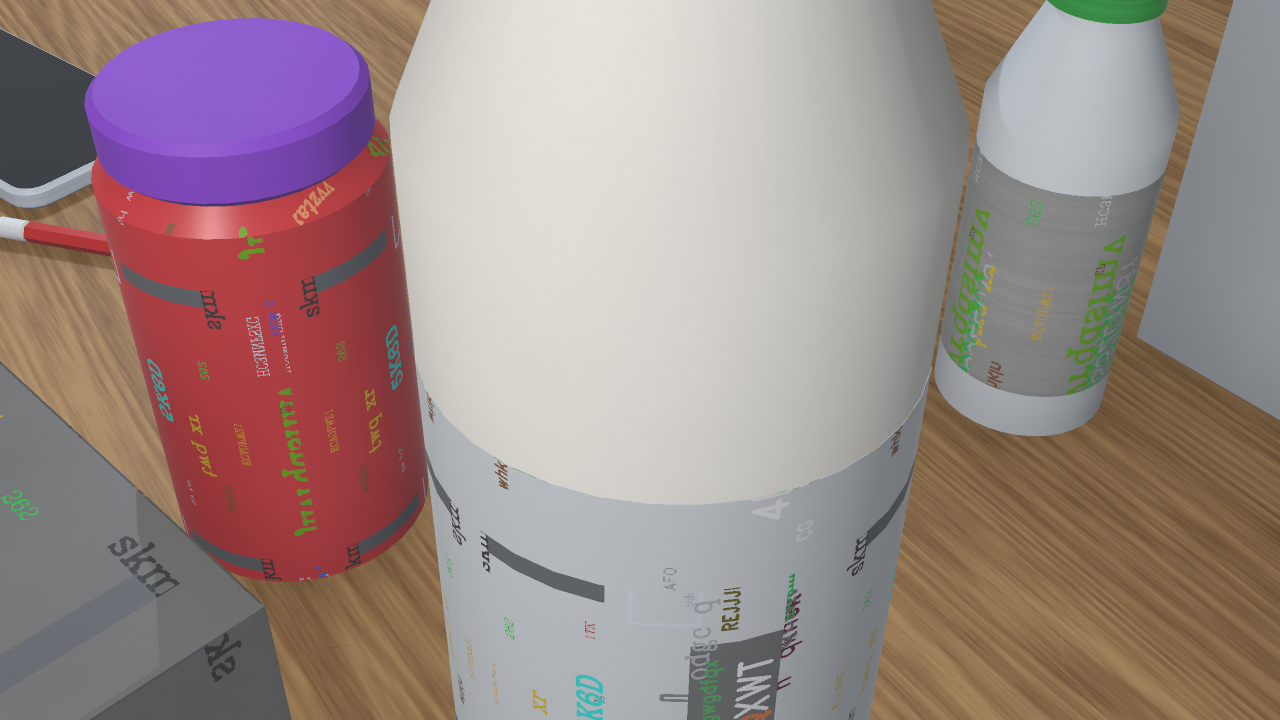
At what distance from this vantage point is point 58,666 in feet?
0.86

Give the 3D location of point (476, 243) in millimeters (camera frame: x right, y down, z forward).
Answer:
(-19, -14, 170)

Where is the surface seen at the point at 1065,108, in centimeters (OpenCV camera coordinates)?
(10.5, -6.2, 35.8)

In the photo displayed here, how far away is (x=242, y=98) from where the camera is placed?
30.4cm

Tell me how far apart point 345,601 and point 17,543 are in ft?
0.32

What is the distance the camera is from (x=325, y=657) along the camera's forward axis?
354 mm

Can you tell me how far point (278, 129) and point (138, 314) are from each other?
0.198 ft

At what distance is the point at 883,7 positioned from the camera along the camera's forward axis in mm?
164

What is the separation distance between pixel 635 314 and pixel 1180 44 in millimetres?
517

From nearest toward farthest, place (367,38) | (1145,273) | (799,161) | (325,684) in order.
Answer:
(799,161), (325,684), (1145,273), (367,38)

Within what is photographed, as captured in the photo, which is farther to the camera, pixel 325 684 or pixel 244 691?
pixel 325 684

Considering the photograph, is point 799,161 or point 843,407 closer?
point 799,161

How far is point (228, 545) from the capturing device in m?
0.36

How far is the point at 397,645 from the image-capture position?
14.07 inches

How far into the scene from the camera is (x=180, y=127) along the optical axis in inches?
11.61

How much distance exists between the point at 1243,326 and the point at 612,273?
0.31 m

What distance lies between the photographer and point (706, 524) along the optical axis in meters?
0.19

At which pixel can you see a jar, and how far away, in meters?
[264,290], 0.309 meters
